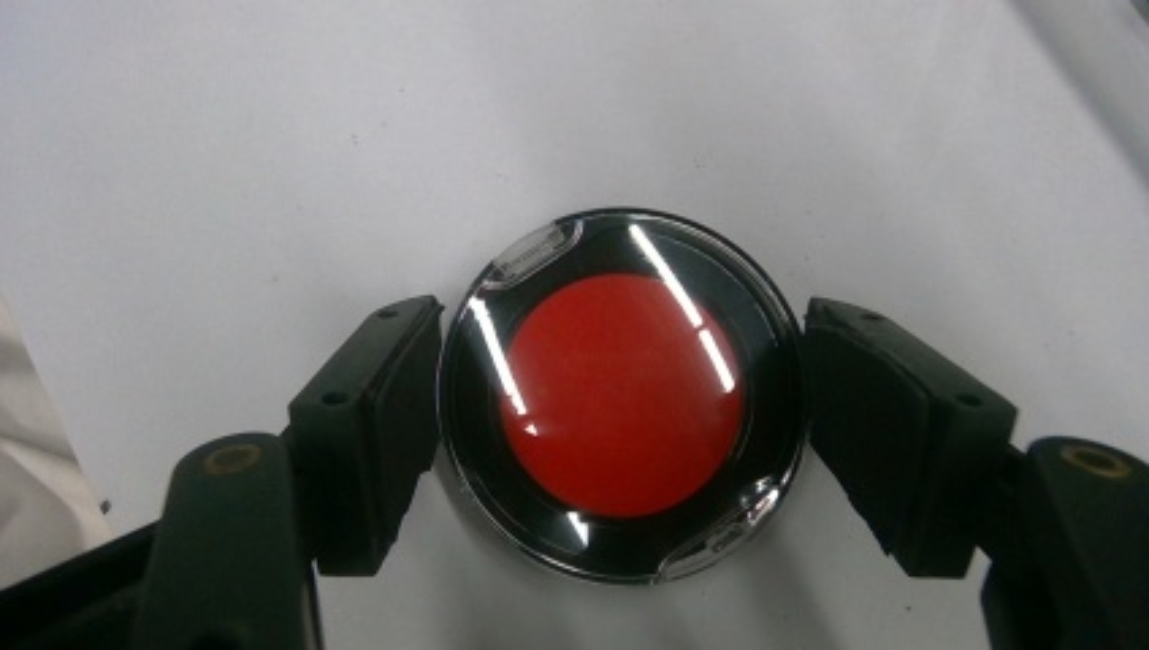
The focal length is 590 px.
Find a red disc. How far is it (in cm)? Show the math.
Position in the image: (624, 410)
Edge pixels: (621, 274), (621, 515)
Apparent size = 515 - 274 = 241 px
Real size ~ 4.0 cm
Distance = focal length * real size / apparent size = 590 * 4.0 / 241 = 9.8 cm
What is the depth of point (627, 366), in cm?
9.8
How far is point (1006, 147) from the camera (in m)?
0.111
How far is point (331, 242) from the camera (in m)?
0.108
